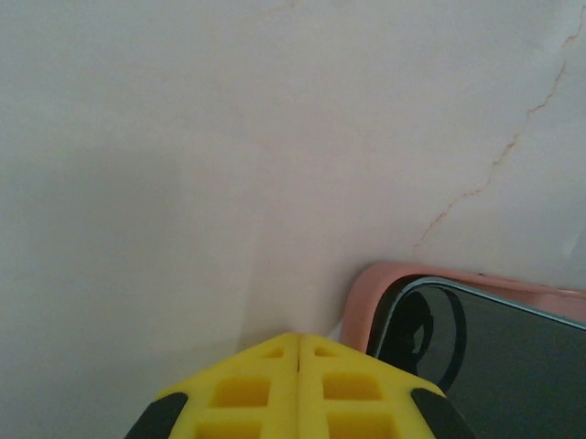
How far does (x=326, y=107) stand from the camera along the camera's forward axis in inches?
3.80

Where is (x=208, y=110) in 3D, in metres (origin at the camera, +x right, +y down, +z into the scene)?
(-0.020, -0.025, 0.083)

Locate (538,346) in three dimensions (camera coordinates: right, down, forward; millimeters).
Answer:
(94, 49, 137)

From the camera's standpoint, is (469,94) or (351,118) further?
(469,94)

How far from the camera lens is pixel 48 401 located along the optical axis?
0.071 meters

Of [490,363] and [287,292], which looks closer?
[287,292]

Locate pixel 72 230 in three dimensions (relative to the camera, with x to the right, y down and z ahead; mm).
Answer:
(-44, 2, 72)

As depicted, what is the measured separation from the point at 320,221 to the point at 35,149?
0.214 ft

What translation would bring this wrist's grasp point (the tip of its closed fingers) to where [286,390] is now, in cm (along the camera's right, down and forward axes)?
(-0.3, -0.4, -3.0)

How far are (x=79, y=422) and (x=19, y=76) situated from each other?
7.0 centimetres

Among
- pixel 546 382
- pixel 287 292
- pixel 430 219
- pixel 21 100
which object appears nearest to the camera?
pixel 21 100

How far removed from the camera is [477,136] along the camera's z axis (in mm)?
124

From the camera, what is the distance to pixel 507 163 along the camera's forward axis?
0.132 m

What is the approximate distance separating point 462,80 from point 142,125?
10.2 cm

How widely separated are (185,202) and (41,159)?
0.028m

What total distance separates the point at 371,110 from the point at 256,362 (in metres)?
0.074

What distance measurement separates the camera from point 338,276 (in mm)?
101

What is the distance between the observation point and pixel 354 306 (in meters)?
0.098

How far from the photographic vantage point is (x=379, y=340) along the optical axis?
0.100m

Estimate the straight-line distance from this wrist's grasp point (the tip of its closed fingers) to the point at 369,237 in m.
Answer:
0.038

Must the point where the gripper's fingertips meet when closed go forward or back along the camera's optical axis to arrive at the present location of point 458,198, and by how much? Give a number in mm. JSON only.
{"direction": "forward", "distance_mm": 28}

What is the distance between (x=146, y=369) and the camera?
3.13 inches

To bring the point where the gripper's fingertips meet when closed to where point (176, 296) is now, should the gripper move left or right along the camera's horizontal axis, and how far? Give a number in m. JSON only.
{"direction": "left", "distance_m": 0.028}

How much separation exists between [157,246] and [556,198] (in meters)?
0.155

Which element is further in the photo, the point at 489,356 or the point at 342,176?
the point at 489,356

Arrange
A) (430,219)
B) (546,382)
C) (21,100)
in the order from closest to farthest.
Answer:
(21,100) → (430,219) → (546,382)

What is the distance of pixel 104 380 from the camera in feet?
0.248
